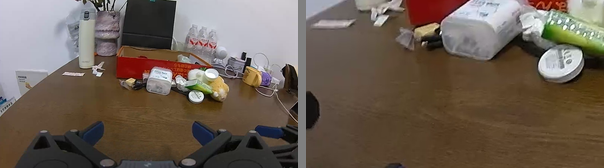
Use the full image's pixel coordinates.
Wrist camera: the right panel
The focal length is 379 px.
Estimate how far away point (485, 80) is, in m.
0.341
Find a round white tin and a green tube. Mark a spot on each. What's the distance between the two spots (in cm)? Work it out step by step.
Round white tin: pixel (560, 64), depth: about 32.7 cm
Green tube: pixel (577, 31), depth: about 32.4 cm
Offset in the image plane: about 3.2 cm
Depth offset = 32.7 - 32.4 = 0.3 cm
Total distance = sqrt(offset in the image plane^2 + depth offset^2) = sqrt(3.2^2 + 0.3^2) = 3.2 cm
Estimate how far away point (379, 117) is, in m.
0.298
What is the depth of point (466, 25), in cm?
37.4
